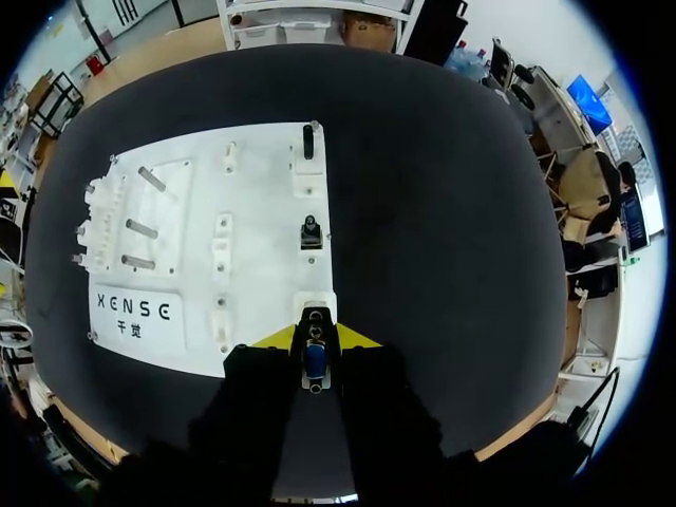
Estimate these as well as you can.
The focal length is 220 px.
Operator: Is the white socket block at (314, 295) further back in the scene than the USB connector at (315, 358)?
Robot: yes
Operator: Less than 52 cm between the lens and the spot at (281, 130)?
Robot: yes
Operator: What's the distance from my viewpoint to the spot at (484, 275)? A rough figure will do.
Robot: 0.21 m
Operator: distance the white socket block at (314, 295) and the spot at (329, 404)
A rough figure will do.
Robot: 0.10 m
